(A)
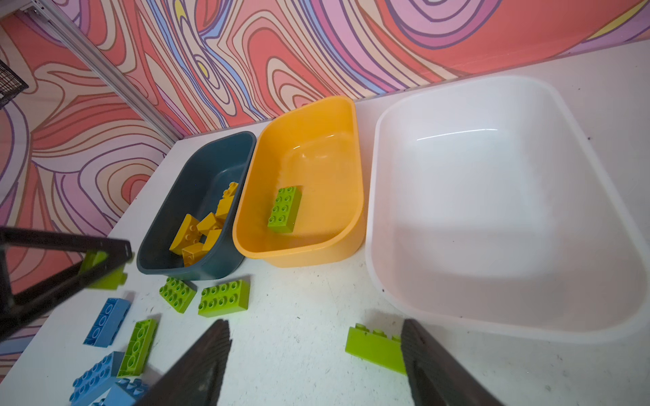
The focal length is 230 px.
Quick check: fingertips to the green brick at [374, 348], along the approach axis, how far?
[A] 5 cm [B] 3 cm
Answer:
A
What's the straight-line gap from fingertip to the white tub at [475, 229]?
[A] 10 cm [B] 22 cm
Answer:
B
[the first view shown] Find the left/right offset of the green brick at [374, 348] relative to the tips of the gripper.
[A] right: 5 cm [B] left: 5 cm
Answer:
A
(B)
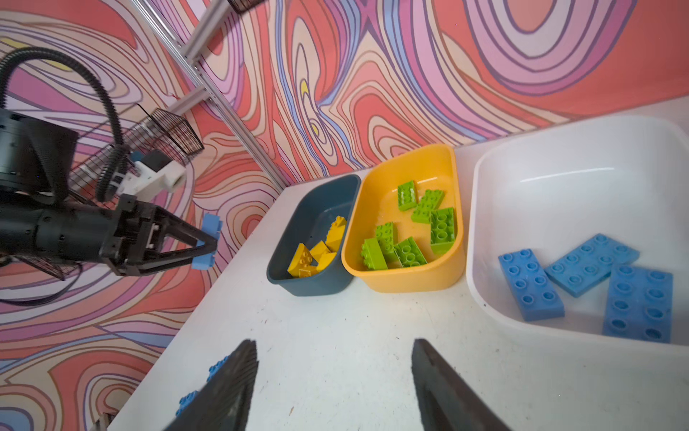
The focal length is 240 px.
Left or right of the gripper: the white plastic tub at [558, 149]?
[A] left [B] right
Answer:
B
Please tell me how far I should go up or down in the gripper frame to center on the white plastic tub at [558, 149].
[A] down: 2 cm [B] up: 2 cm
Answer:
B
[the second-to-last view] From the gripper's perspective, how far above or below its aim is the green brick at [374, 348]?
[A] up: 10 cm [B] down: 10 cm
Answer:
B
